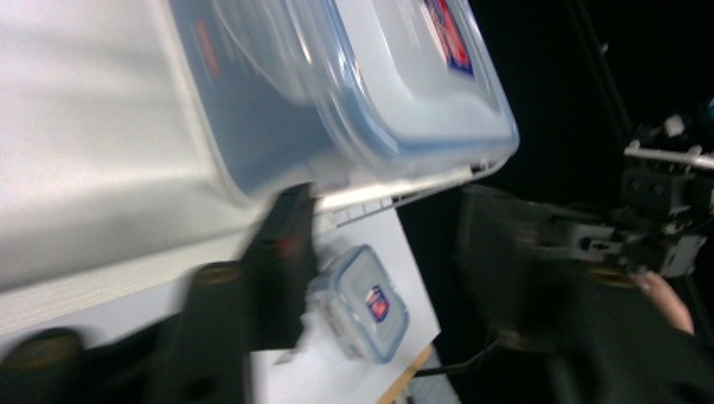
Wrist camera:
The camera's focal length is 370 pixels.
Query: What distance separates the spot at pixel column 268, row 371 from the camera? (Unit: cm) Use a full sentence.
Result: Looking through the camera, the spot at pixel column 268, row 371 is about 34.9 cm away.
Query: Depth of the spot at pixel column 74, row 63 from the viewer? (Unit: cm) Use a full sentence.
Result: The distance from the camera to the spot at pixel column 74, row 63 is 28.4 cm.
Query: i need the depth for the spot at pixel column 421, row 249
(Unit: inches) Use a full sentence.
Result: The spot at pixel column 421, row 249 sits 46.0 in from the camera.
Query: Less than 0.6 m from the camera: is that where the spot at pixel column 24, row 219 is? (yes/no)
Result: Yes.
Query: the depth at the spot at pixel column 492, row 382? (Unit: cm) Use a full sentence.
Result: The spot at pixel column 492, row 382 appears at a camera distance of 132.5 cm.
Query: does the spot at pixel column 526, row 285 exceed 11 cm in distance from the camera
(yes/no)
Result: No.
